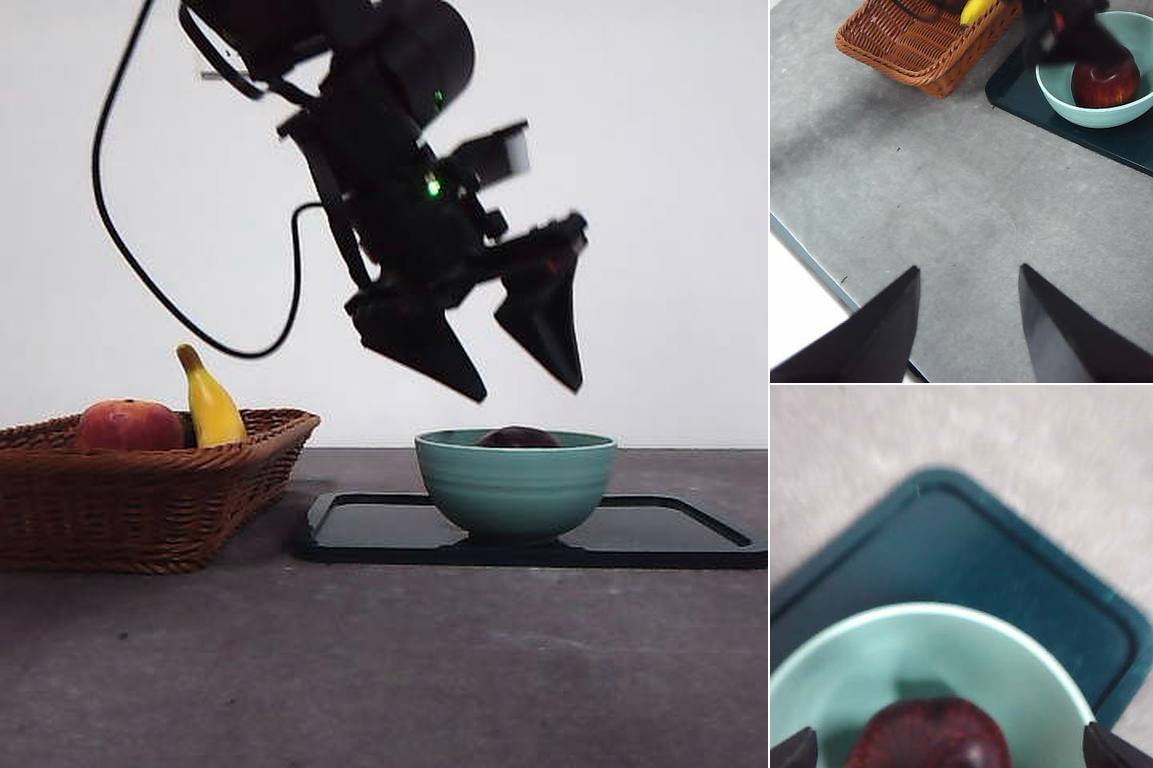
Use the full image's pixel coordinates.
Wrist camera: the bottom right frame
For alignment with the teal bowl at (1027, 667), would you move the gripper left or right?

right

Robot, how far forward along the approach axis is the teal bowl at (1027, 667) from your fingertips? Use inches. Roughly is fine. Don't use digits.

two inches

